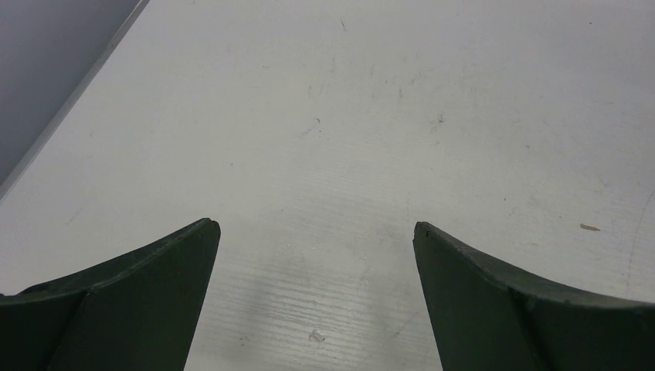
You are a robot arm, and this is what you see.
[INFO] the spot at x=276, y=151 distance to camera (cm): 24.9
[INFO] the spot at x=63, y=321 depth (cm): 6.3
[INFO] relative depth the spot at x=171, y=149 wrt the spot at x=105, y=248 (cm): 3.6
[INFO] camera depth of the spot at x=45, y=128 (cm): 28.1
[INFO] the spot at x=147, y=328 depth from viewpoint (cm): 9.2
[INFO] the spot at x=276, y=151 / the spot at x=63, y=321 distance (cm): 19.4
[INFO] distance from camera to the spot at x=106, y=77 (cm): 28.1
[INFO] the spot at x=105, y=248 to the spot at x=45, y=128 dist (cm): 15.0
